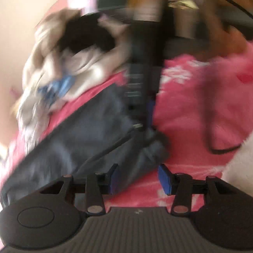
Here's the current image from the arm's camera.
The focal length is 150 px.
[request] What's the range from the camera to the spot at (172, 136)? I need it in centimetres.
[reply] Looks like 20.2 cm.
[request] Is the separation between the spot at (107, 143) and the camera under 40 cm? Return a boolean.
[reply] True
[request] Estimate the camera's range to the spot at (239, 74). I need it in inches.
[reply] The spot at (239, 74) sits about 7.8 in away.
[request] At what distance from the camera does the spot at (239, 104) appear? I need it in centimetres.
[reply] 17.1 cm, roughly.
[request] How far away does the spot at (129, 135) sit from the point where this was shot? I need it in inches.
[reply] Depth: 9.0 in.
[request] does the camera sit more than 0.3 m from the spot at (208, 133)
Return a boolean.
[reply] False
